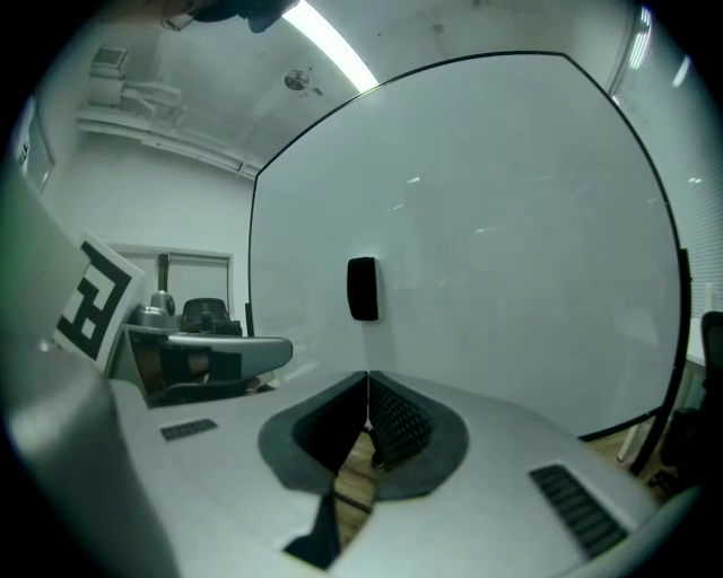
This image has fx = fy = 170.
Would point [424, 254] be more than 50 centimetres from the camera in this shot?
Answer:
no
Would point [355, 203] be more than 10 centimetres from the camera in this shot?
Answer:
yes
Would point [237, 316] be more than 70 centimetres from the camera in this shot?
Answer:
yes
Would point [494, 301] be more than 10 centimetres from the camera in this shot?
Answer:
yes
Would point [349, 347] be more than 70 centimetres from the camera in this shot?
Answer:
no
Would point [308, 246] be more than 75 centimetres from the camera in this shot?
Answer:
no
